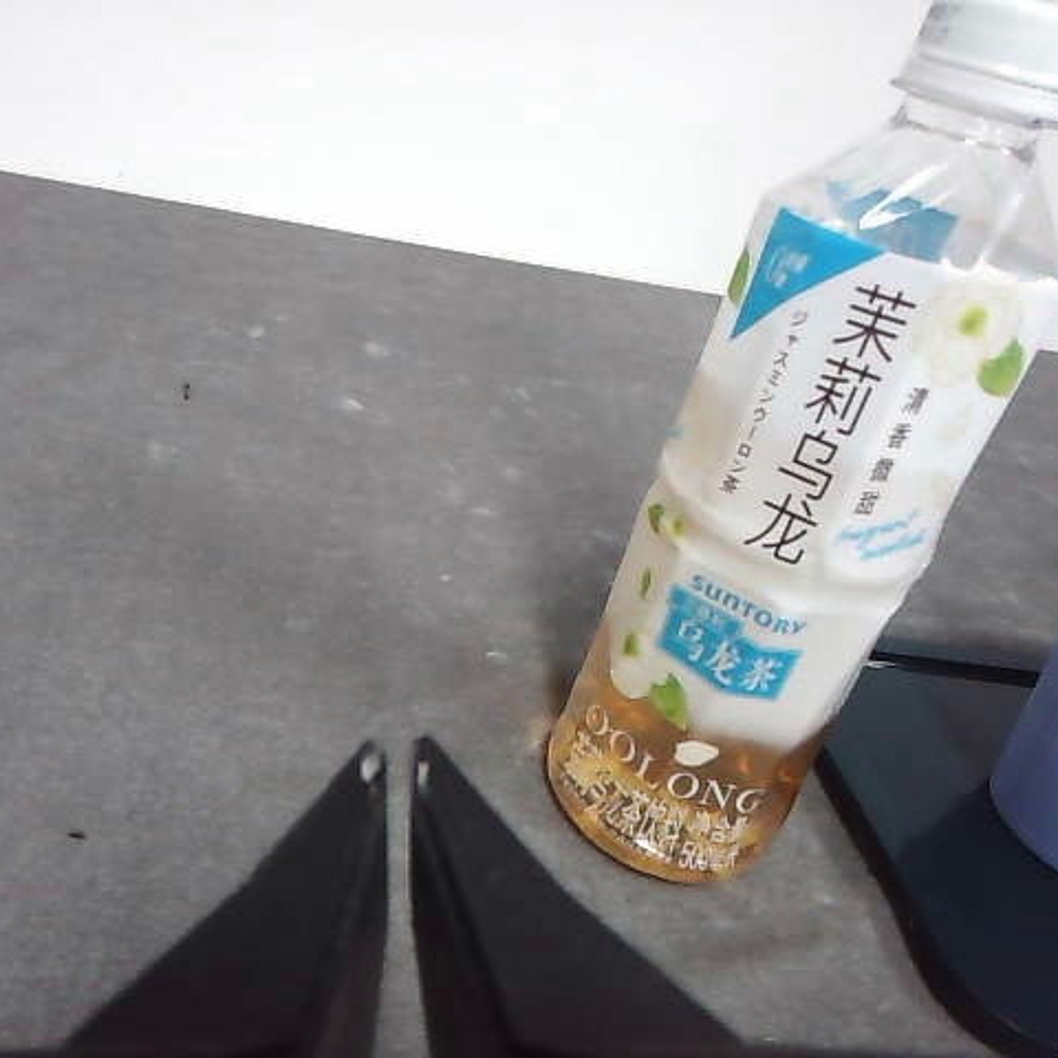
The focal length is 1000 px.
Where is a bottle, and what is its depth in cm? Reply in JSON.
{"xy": [900, 276], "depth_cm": 18.3}
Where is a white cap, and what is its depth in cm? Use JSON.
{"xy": [1003, 56], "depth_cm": 17.4}
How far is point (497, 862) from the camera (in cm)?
8.9
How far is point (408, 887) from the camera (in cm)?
25.5
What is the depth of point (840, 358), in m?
0.19
